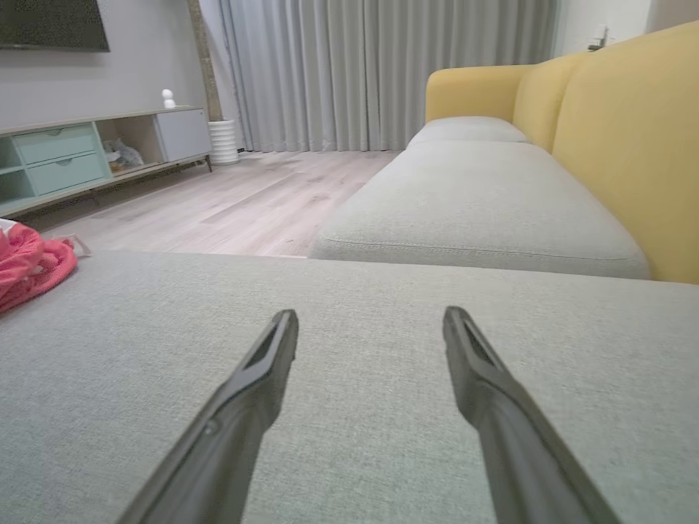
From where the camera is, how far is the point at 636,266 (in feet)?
1.66

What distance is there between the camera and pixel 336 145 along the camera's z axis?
3.73 metres

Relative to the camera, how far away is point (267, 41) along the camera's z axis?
3538 millimetres

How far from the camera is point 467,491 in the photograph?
0.16 meters

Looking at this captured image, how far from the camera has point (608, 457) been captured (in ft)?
0.57

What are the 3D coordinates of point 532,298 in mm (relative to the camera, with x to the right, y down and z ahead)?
(171, 34, 326)

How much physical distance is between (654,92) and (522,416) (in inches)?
33.99

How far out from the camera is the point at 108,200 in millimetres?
2391

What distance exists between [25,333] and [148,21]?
329.9 centimetres

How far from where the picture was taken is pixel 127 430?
21.4 cm

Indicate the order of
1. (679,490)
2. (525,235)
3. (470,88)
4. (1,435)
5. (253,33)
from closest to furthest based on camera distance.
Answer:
(679,490)
(1,435)
(525,235)
(470,88)
(253,33)

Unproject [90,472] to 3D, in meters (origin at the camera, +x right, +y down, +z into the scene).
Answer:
(-0.144, 0.117, 0.191)

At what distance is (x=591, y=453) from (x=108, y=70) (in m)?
3.22

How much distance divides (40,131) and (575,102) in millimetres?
2329

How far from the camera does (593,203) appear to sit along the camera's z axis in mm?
684

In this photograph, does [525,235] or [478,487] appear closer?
[478,487]

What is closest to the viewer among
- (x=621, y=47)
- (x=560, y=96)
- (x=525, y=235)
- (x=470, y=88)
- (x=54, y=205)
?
(x=525, y=235)

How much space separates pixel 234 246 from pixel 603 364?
145.8 centimetres

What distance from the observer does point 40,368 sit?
0.28 meters

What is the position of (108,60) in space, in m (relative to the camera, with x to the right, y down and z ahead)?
(-1.609, -1.341, 2.508)

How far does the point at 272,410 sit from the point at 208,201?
230.1 cm

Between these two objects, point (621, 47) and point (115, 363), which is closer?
point (115, 363)

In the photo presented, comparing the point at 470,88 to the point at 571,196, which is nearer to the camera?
the point at 571,196
